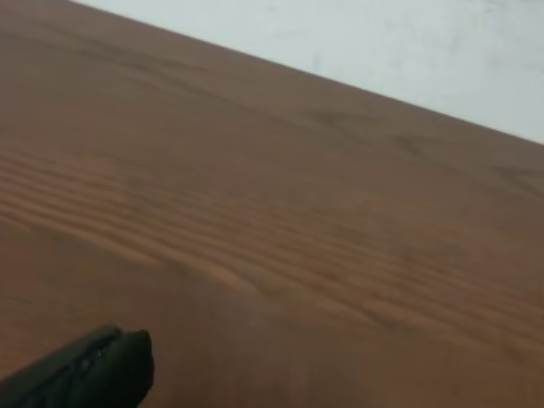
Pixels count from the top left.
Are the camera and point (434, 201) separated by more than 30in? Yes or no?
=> No
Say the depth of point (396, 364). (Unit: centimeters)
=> 30.1cm from the camera.
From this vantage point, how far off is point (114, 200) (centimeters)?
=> 37.3cm.
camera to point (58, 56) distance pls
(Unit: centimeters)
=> About 51.8cm.
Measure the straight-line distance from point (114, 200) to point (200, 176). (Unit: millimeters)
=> Around 67mm.
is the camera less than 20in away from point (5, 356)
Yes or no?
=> Yes
